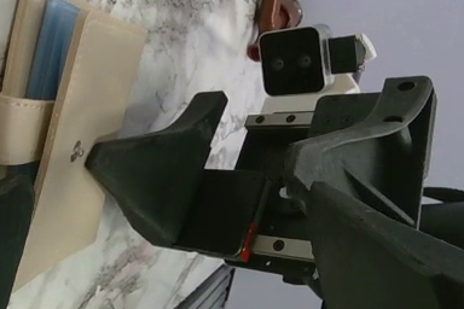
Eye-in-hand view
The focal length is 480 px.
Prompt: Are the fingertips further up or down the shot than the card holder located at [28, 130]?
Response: down

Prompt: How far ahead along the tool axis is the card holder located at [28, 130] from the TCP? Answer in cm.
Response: 2.0

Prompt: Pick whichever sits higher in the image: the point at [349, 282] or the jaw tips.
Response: the jaw tips

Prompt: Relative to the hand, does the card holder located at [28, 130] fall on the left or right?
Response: left

